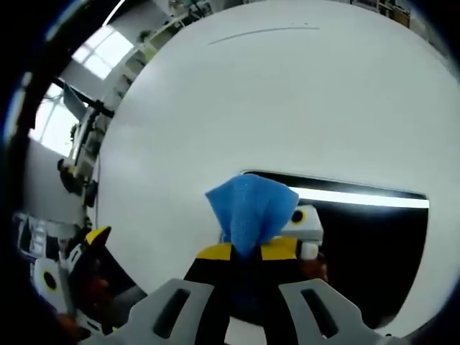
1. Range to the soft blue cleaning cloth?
Approximately 0.103 m
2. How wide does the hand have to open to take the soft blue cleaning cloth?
Approximately 0.058 m
